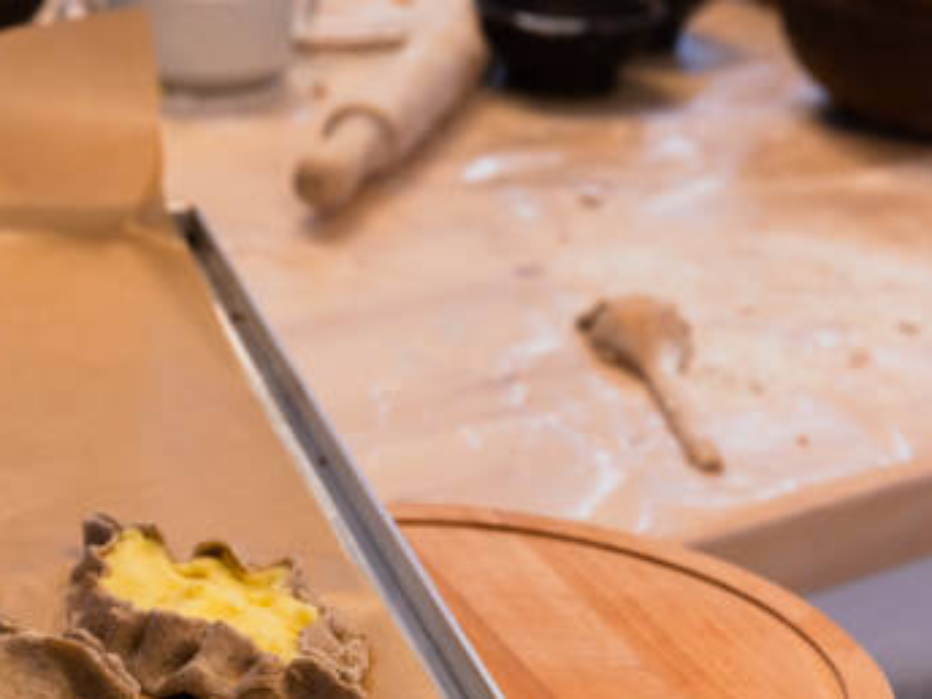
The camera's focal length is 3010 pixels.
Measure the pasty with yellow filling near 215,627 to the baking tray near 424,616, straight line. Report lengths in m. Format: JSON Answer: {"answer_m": 0.075}
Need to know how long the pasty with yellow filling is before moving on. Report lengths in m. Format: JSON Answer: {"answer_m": 0.093}
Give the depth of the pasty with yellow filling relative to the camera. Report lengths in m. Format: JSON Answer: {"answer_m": 0.884}
